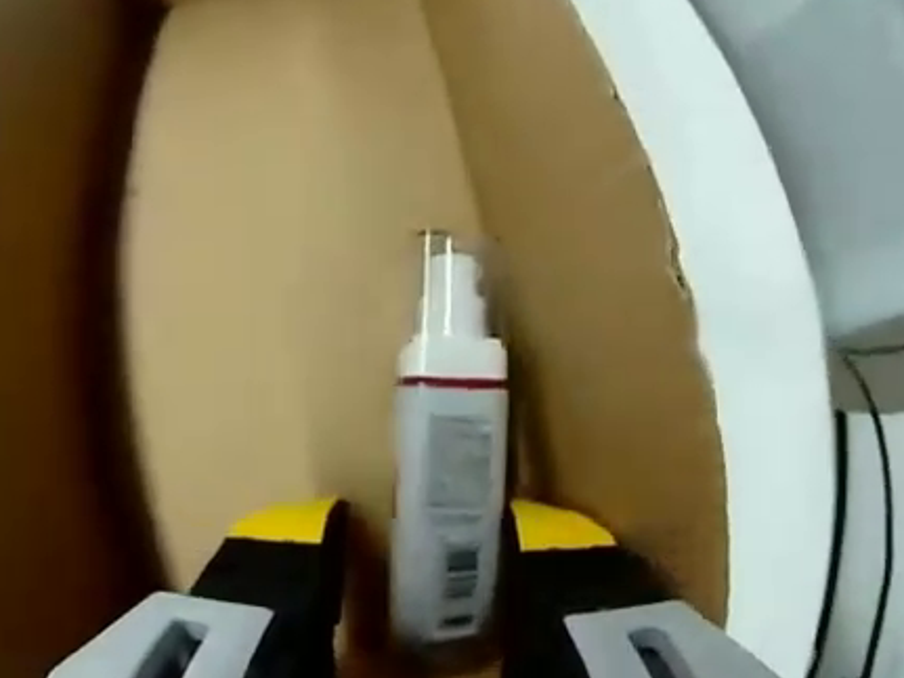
Give the depth of the white bottle relative to the camera.
0.098 m

how wide would u say the white bottle is
0.025 m

camera to the brown cardboard shoe box at (217,80) distance pls
0.154 m

